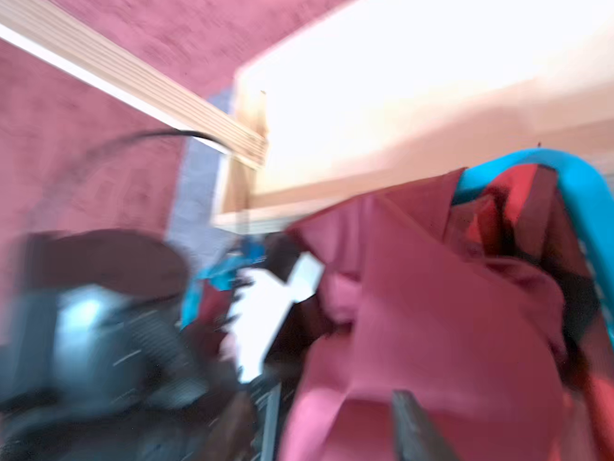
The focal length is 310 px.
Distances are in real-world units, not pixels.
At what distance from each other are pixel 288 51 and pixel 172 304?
0.380 m

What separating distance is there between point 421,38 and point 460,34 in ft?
0.139

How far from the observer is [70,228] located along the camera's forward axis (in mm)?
591

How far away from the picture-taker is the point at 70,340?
132 millimetres

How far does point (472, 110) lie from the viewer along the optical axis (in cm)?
28.5

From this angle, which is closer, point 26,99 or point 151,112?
point 151,112

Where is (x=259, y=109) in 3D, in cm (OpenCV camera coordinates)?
(-7.4, -17.8, 50.3)

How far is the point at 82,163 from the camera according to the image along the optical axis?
600 millimetres

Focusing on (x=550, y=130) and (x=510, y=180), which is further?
(x=550, y=130)

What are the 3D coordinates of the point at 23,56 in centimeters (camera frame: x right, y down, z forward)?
(-47.6, -27.1, 54.7)

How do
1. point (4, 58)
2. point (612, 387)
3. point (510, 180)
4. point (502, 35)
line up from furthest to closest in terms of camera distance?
point (4, 58) → point (502, 35) → point (510, 180) → point (612, 387)

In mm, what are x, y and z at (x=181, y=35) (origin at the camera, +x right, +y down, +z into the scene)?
(-209, -305, 537)

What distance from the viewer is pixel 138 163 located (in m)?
0.681

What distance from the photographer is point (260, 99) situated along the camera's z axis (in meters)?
0.505

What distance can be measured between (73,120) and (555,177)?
730mm

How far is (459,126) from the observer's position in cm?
29.0

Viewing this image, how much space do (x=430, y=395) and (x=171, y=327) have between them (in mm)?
120

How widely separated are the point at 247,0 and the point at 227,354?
0.446 metres

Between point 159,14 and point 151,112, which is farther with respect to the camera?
point 159,14

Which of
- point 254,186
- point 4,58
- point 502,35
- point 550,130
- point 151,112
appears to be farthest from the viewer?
point 4,58

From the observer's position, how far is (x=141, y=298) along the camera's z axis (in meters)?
0.139

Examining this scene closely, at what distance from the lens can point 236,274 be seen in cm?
22.9

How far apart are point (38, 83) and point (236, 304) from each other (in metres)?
0.607
